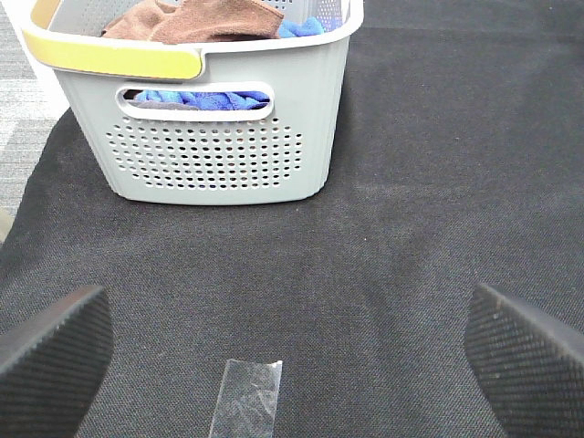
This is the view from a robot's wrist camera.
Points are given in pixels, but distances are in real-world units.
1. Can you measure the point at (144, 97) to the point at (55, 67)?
That's roughly 0.097 m.
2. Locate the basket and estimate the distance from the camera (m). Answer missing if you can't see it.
(273, 99), 0.372 m
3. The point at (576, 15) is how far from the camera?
The point at (576, 15) sits about 0.735 m away.
